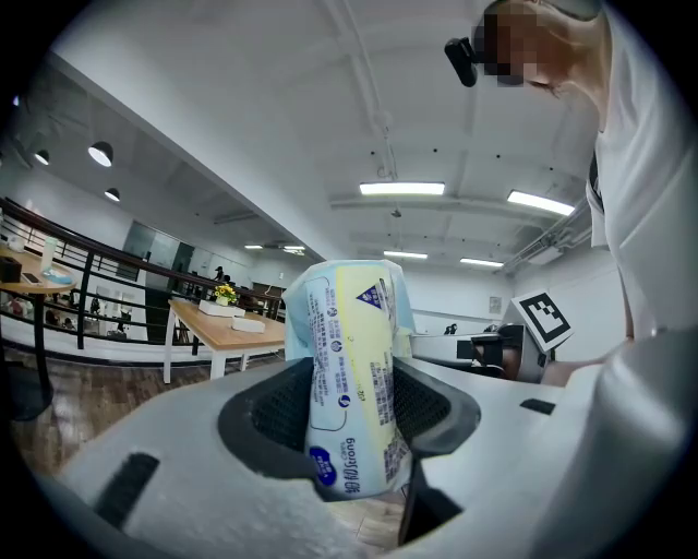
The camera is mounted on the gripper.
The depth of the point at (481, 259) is 151.8 inches.
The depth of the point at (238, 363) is 72.3 inches.
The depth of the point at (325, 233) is 154.3 inches.
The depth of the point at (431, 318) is 201.6 inches.
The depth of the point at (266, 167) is 79.3 inches.
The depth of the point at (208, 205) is 180.9 inches.
